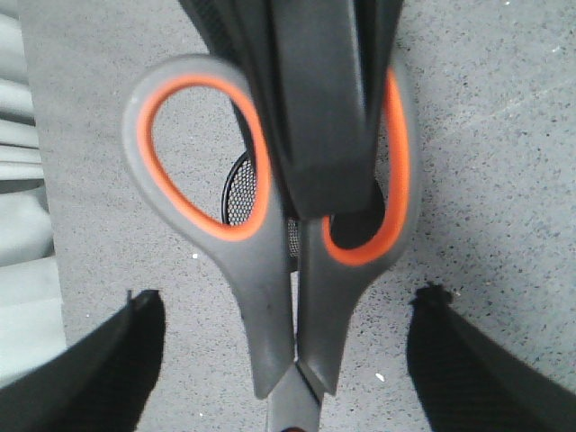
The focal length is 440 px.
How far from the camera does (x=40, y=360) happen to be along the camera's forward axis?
525 mm

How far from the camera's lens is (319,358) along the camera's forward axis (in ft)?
0.37

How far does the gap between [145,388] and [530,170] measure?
11.10 inches

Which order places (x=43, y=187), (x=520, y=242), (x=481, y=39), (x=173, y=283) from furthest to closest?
(x=43, y=187)
(x=173, y=283)
(x=481, y=39)
(x=520, y=242)

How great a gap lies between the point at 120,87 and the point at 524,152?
43.9 cm

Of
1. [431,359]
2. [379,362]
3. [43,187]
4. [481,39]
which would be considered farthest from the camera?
[43,187]

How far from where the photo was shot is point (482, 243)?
0.31 metres

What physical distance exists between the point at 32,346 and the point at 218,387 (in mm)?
249

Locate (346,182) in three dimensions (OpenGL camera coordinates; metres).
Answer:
(0.012, 0.003, -0.093)

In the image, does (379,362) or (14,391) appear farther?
(379,362)

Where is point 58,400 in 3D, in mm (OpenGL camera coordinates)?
(-34, -30, -67)

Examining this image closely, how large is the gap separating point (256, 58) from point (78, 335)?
1.795ft

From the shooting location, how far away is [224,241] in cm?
9.7

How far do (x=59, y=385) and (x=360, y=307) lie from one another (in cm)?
30.3

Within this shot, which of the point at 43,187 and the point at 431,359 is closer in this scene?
the point at 431,359

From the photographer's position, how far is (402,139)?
9.5 cm

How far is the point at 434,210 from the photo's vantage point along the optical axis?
0.33m

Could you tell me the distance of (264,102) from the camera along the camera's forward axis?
3.40 inches

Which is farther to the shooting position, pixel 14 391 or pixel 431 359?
pixel 431 359

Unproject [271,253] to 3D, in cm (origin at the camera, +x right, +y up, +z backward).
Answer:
(-0.4, -1.3, -10.0)

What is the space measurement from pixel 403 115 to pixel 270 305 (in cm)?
5.3

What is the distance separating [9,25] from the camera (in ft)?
2.15

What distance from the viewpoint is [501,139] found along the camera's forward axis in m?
0.31
